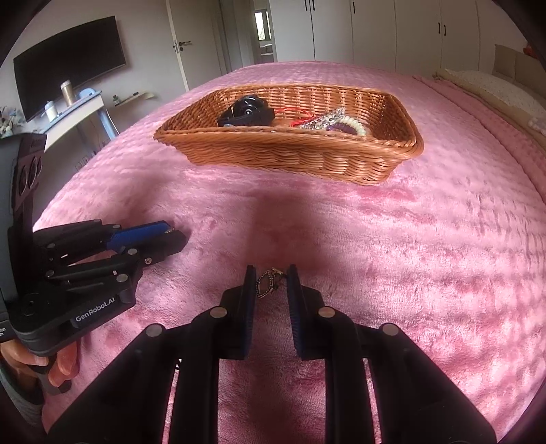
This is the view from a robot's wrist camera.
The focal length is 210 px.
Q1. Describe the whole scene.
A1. In a bedroom, a black gripper holds a small metallic piece of jewelry above a bed with a pink quilted cover, while a second, hand-held gripper is at the left. A brown wicker basket on the bed holds a black object and some accessories. Behind the bed are a dark TV, a small table, a door and white cabinets.

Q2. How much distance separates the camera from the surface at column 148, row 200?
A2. It's roughly 0.211 m from the lens.

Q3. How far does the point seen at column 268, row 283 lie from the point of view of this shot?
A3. The depth is 0.135 m.

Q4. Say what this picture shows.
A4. A robot gripper's black fingers hold a small piece of jewelry over a pink quilted bedspread, with a wicker basket of small items beyond it.

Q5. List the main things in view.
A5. Grippers, small piece of jewelry, wicker basket, pink bedspread, TV, side table, door, cabinets

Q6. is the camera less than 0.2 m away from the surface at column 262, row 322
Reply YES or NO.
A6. YES

